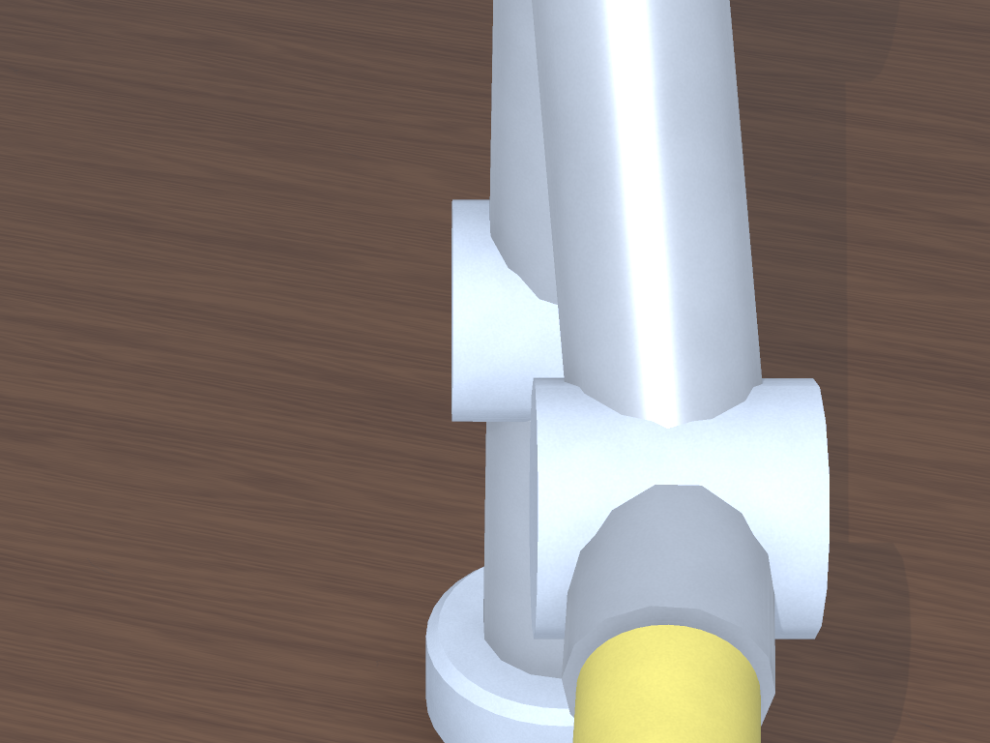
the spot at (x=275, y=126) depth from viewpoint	1.43 m
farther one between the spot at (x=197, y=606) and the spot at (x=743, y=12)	The spot at (x=743, y=12)
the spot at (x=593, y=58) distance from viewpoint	0.85 m
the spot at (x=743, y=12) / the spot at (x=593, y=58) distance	0.68 m
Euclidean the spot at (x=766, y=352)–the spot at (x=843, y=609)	0.16 m
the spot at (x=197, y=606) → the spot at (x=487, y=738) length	0.14 m
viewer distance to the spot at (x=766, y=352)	1.29 m
